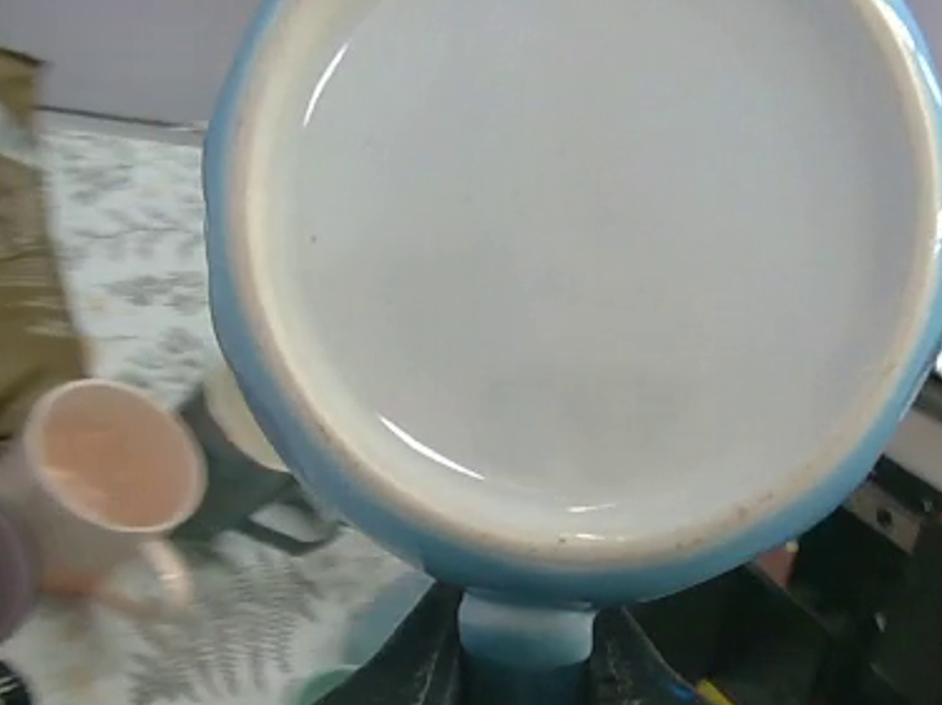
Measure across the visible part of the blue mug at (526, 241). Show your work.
Actual size ≈ 8.4 cm
Endpoints: (261, 9), (831, 509)
Size in the image = √((831 - 261)² + (509 - 9)²) = 758 px
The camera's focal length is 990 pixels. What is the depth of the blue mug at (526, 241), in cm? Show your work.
Depth = focal length × actual size / size in the image = 990 × 8.4 / 758 = 11.0 cm
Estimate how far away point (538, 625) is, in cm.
11.5
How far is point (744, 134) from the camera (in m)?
0.111
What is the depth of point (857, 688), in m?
0.291
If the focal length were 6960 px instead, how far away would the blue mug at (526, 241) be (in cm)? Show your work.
Depth = focal length × actual size / size in the image = 6960 × 8.4 / 758 = 77.1 cm
